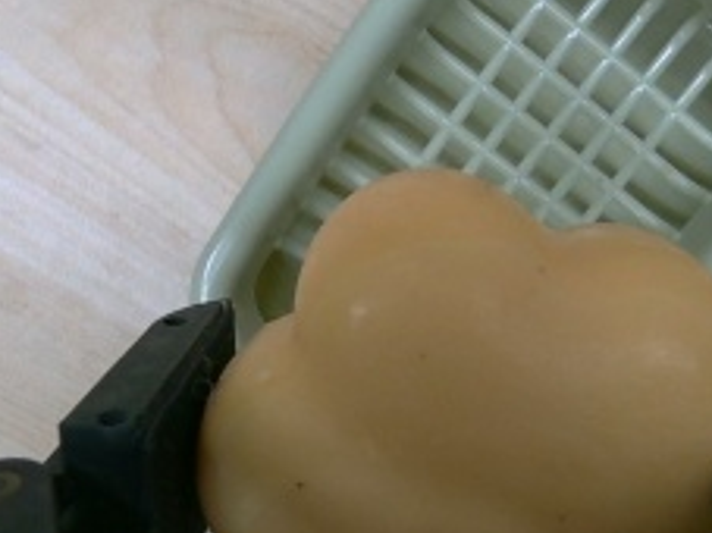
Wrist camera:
the pale orange lobed block at pixel (481, 446) depth from viewpoint (centimetres): 6.9
measured depth of point (186, 271) (centimetres): 16.9
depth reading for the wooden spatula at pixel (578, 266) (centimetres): not in this picture
